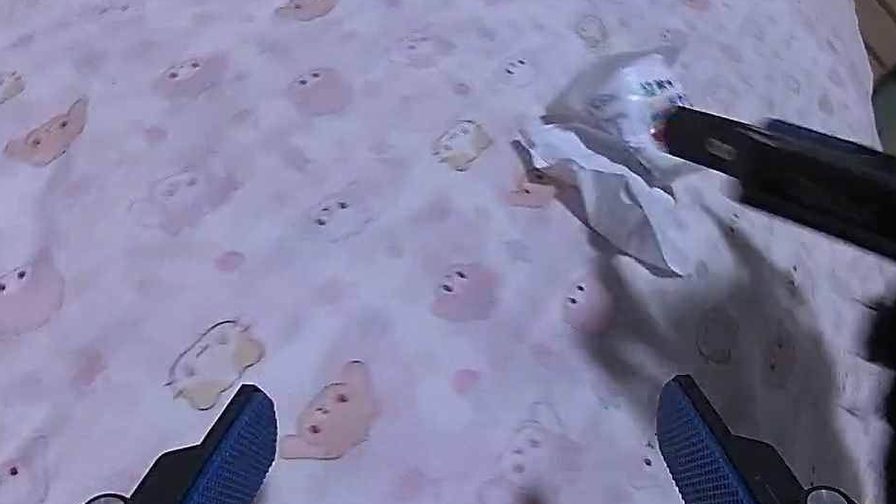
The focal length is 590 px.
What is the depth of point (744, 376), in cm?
23.5
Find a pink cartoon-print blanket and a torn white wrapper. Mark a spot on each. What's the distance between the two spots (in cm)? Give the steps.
Pink cartoon-print blanket: at (189, 163), depth ≈ 19.1 cm
Torn white wrapper: at (631, 214), depth ≈ 25.1 cm
Difference across the image ≈ 17.1 cm
Depth difference = 25.1 − 19.1 = 6.0 cm
Distance = √(difference across the image² + depth difference²) = √(17.1² + 6.0²) = 18.1 cm
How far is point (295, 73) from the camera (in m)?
0.237
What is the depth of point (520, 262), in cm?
22.9
